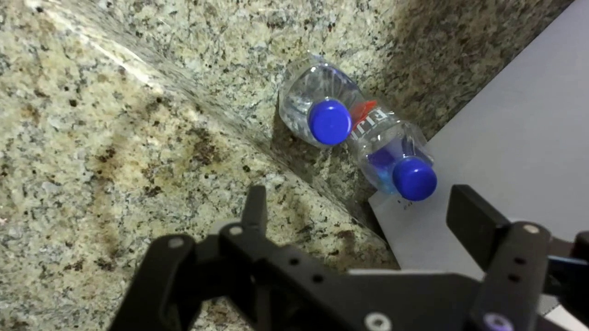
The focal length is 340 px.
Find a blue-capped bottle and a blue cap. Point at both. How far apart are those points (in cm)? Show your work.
Blue-capped bottle: pixel (315, 104), depth ≈ 24.1 cm
Blue cap: pixel (330, 118), depth ≈ 23.1 cm
Gap across the image ≈ 1.5 cm
Depth gap = 24.1 - 23.1 = 1.0 cm
Total distance = √(gap across the image² + depth gap²) = √(1.5² + 1.0²) = 1.8 cm
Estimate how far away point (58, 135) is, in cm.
29.1
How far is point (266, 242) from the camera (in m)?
0.109
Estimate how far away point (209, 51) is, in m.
0.378
